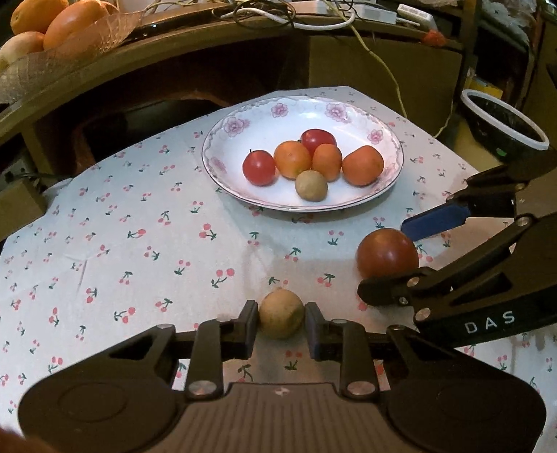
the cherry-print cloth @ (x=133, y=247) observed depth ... 0.203 metres
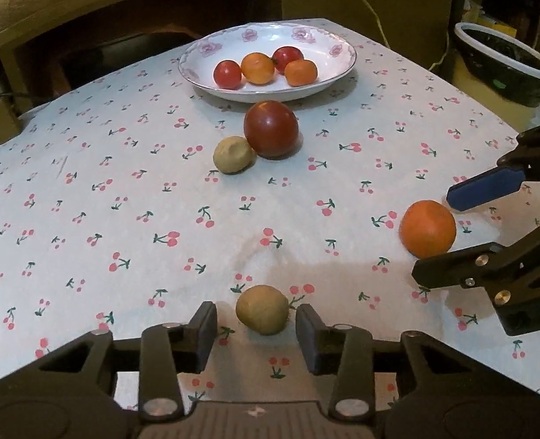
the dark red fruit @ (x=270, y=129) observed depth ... 0.225 metres
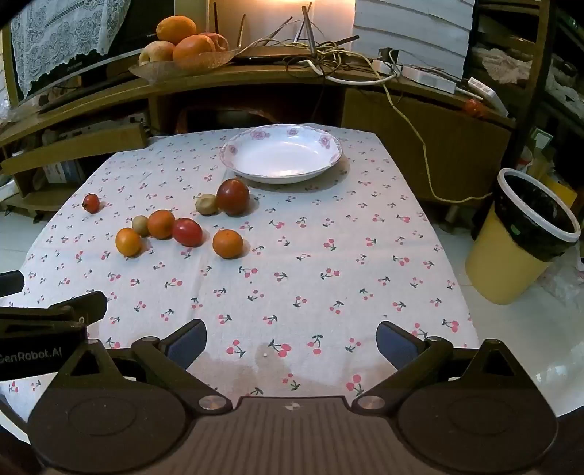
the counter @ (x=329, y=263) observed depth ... 0.271 metres
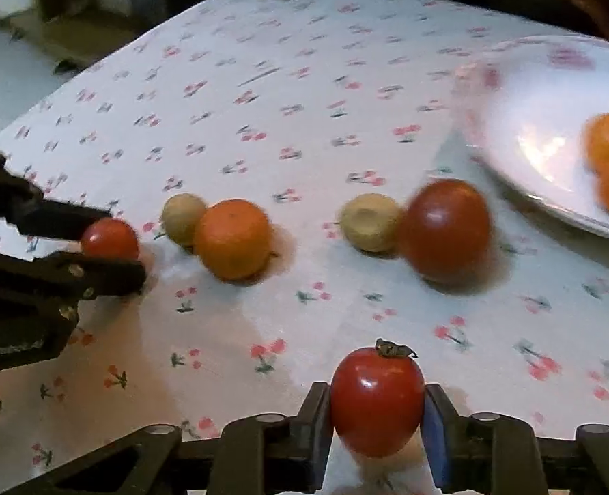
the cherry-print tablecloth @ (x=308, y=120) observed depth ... 0.299 metres
